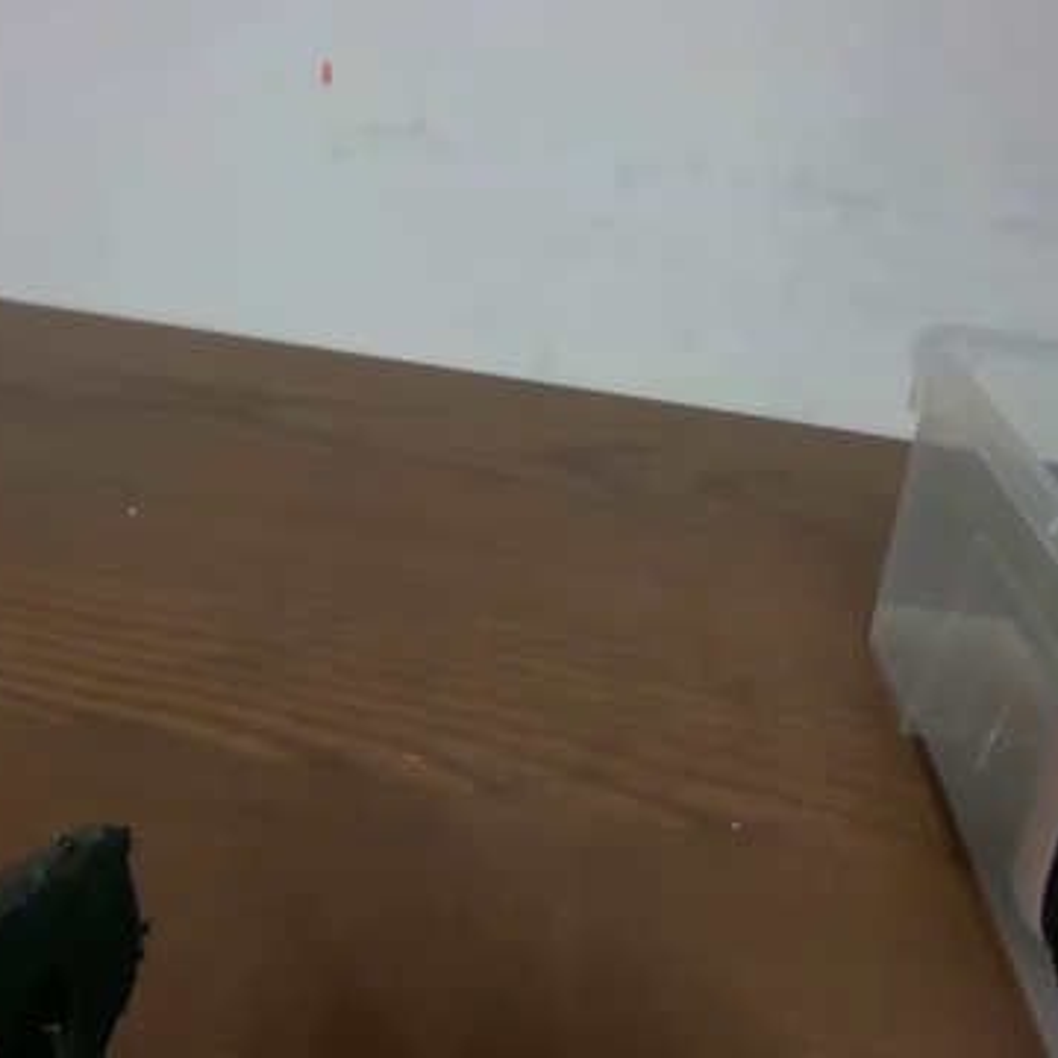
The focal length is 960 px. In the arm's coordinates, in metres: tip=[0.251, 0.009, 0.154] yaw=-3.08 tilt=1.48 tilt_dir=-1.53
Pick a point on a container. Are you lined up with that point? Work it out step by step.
Container: at (965, 592)
Spot straight below the gripper: below the image
Offset right in the image ≈ 0.145 m
Offset up in the image ≈ 0.196 m
Image right, in the arm's axes = (cos(yaw), sin(yaw)) = (cos(-3.08), sin(-3.08)) = (-0.998, -0.062)
Image up, in the arm's axes = (-sin(yaw), cos(yaw)) = (0.062, -0.998)
Move = offset right × image right + offset up × image up = 0.145 × (-0.998, -0.062) + 0.196 × (0.062, -0.998) = (-0.133, -0.205) m
Goal = tip + move = (0.251, 0.009) + (-0.133, -0.205) = (0.118, -0.196) m
Distance to move = √((-0.133)² + (-0.205)²) = 0.244 m
Lined up (within 0.02 m)? 0.244 ≥ 0.02, so no
